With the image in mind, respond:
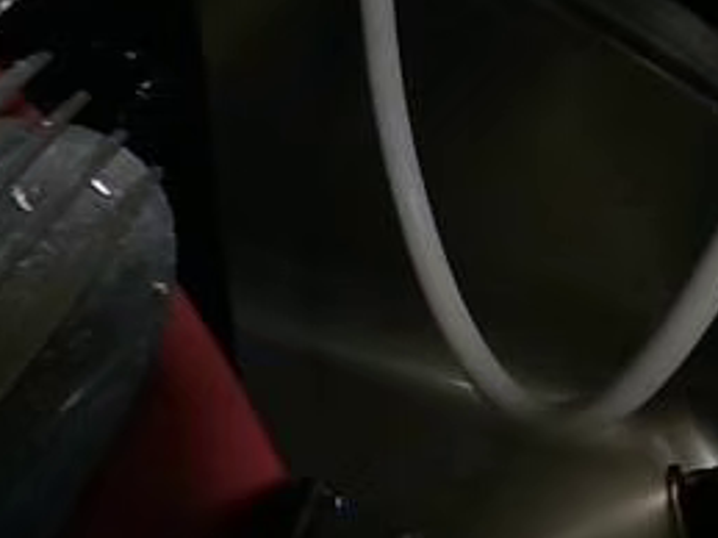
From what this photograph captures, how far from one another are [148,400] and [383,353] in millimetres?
385

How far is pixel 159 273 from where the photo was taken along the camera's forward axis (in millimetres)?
124

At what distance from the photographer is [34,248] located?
4.54 inches

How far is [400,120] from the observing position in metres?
0.346

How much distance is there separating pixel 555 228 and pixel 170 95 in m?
0.336

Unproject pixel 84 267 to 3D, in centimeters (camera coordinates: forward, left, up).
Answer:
(11.8, 2.8, 0.0)

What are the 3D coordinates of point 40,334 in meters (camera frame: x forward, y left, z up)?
(0.111, 0.031, -0.006)

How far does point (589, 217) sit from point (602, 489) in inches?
6.42

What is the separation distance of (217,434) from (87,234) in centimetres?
2.5

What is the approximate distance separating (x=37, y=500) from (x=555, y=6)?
12.56 inches

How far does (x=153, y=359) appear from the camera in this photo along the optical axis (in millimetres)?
119

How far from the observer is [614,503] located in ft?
1.850

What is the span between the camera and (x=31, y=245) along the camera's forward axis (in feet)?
0.378

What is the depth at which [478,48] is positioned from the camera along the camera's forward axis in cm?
39.2

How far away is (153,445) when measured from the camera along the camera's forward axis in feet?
0.385

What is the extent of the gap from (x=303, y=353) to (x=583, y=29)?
176mm

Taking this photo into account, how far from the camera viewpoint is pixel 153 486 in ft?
0.380

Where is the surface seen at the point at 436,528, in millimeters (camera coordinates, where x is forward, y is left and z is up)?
(485, -34, -113)
